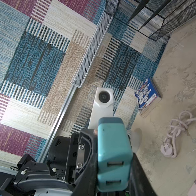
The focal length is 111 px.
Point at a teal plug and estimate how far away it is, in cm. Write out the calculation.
Pixel: (114, 153)
Endpoints: (97, 154), (133, 155)
Size in pixels = √((133 − 97)² + (155 − 154)²) = 36 px
Actual size ≈ 2.6 cm
Distance = focal length × actual size / size in pixels = 111 × 2.6 / 36 = 8.0 cm
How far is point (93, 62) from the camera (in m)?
0.65
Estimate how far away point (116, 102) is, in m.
0.70
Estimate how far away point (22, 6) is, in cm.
55.4
